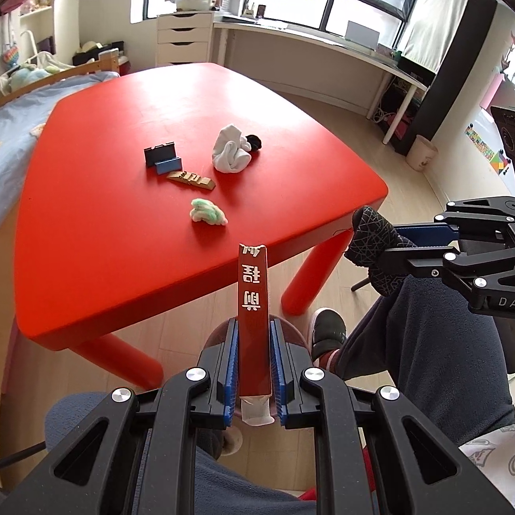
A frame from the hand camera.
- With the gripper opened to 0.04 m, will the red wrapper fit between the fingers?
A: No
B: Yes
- B: Yes
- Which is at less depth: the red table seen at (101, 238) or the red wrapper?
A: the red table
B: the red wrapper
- B: the red wrapper
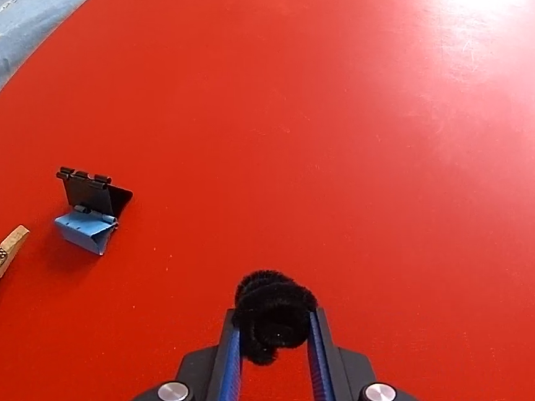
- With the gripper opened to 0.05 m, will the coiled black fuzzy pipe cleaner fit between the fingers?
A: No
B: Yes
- B: Yes
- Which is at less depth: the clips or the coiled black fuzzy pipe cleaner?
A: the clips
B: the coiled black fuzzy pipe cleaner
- B: the coiled black fuzzy pipe cleaner
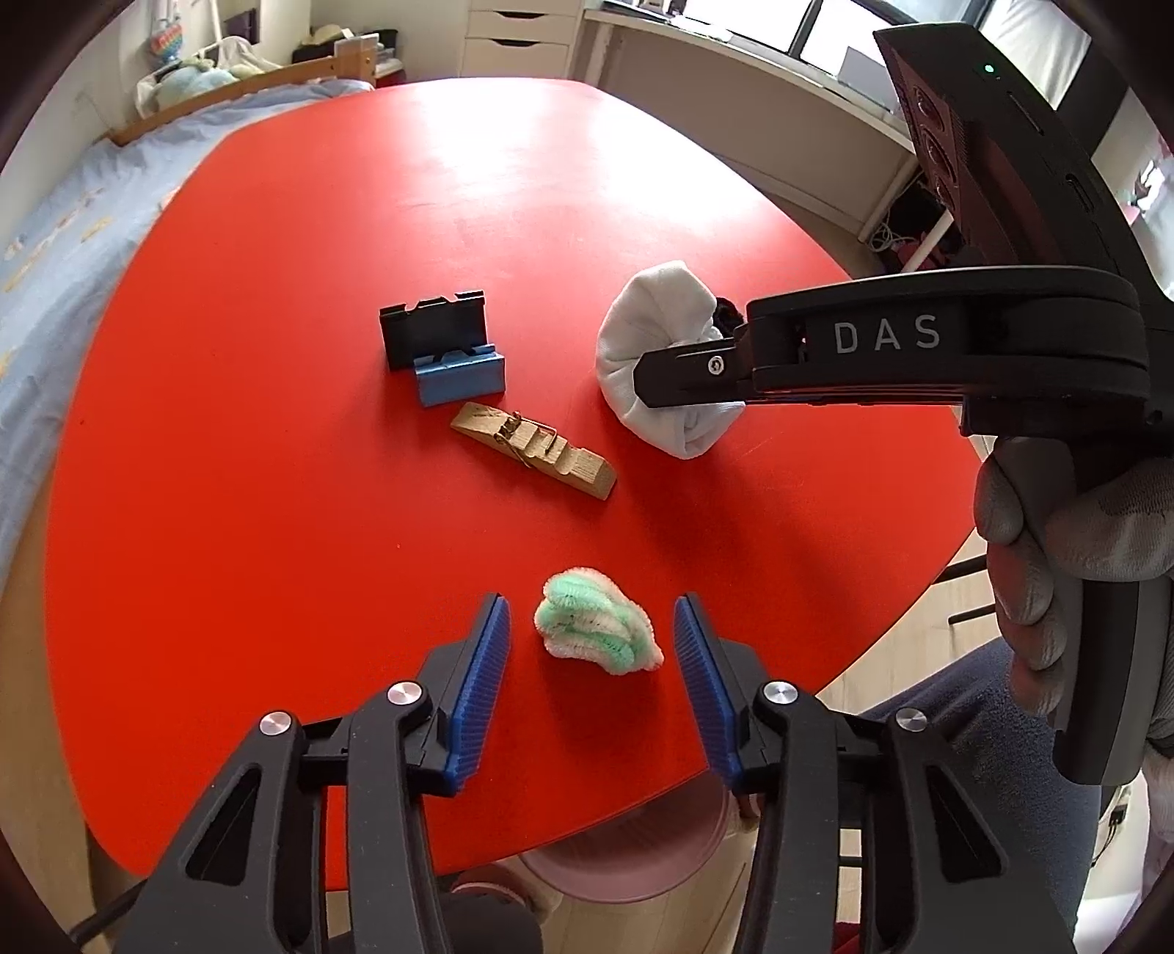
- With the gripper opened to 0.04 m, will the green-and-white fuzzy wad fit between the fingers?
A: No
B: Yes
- B: Yes
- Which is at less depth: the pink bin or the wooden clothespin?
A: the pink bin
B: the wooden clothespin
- B: the wooden clothespin
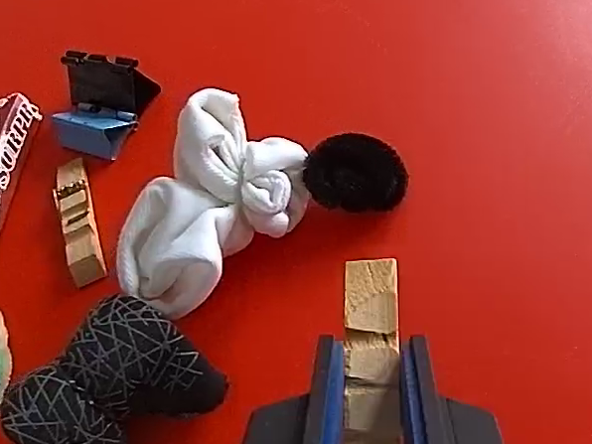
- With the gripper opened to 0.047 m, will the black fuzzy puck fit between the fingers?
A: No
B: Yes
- B: Yes
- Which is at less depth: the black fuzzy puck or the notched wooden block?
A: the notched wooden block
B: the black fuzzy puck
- A: the notched wooden block
